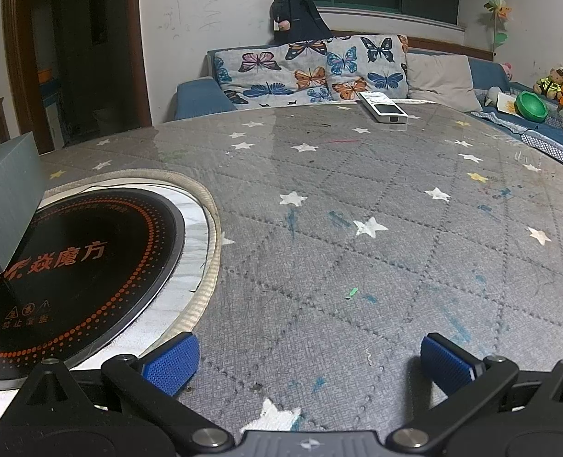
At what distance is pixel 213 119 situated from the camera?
1.663 feet

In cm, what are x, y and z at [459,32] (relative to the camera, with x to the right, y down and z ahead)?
(190.8, -225.2, 296.6)

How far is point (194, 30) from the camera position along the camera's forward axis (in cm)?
170.0

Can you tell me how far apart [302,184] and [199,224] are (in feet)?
0.322

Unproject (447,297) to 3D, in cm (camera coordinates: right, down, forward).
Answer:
(9.4, 3.8, 17.5)

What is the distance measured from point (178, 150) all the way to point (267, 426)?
13.79 inches

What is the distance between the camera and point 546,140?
1560 millimetres

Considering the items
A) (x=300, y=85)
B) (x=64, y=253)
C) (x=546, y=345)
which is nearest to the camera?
(x=546, y=345)

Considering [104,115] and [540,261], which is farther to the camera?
[104,115]

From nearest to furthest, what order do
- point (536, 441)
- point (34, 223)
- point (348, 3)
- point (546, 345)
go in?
point (536, 441) < point (546, 345) < point (34, 223) < point (348, 3)

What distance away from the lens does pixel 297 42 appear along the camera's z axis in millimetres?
1687

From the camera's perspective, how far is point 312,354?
151mm

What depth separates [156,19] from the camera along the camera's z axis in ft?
5.250

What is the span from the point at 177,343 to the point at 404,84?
2214 mm

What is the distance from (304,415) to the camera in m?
0.125

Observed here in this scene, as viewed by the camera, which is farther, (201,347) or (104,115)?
(104,115)

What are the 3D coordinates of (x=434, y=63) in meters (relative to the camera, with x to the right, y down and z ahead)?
(1.067, -1.220, 2.071)

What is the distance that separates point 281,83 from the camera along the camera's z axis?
66.82 inches

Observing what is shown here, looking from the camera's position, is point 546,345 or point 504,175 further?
point 504,175

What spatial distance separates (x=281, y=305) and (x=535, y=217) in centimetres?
24.1

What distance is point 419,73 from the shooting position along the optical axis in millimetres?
2018

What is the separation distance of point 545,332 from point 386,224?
0.439 ft

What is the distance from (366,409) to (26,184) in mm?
373
